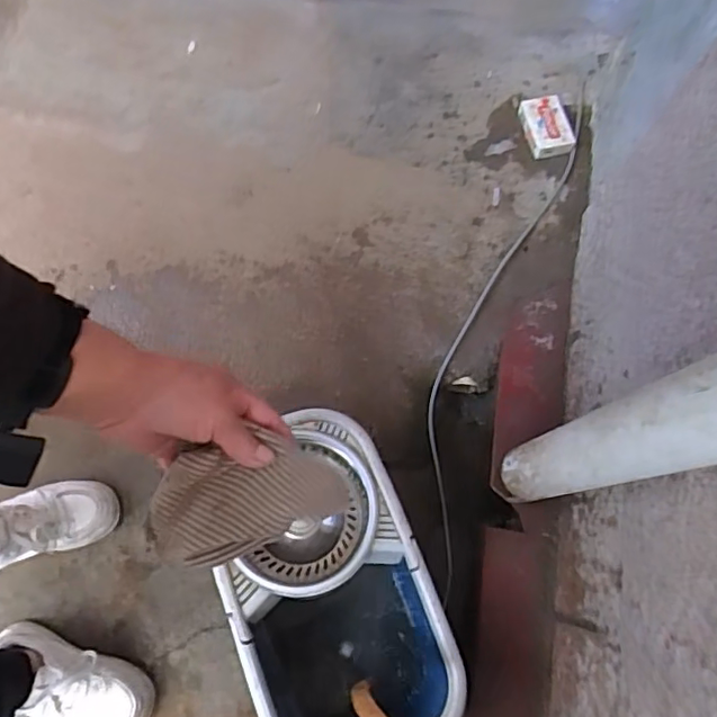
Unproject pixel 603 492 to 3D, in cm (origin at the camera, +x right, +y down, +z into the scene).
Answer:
(30.6, 16.7, 78.6)

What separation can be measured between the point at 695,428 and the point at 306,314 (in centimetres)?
71.0

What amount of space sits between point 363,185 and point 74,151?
0.490 meters

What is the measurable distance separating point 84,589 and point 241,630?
356mm

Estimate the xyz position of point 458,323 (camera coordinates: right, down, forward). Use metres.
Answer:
(0.167, -0.058, 1.053)

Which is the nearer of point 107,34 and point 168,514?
point 168,514

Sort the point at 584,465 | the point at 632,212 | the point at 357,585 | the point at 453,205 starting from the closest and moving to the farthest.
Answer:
the point at 584,465, the point at 632,212, the point at 357,585, the point at 453,205

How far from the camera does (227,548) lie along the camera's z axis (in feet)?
1.354

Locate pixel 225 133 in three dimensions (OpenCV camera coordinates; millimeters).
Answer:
(-224, -380, 1066)

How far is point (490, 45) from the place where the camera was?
3.702ft

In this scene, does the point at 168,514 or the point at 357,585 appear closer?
the point at 168,514

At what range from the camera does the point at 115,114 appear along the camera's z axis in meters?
1.110

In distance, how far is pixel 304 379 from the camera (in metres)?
1.067

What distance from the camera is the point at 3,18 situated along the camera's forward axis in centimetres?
115.9

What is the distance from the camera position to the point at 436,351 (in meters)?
1.058

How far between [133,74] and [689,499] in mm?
1070

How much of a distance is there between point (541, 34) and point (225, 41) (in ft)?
1.881

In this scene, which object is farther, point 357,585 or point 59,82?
point 59,82

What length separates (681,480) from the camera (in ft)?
1.971

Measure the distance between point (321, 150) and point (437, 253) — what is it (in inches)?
10.49

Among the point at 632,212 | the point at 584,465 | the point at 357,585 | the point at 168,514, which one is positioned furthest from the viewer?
the point at 357,585

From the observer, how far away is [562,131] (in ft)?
3.533

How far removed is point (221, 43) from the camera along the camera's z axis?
3.694 ft
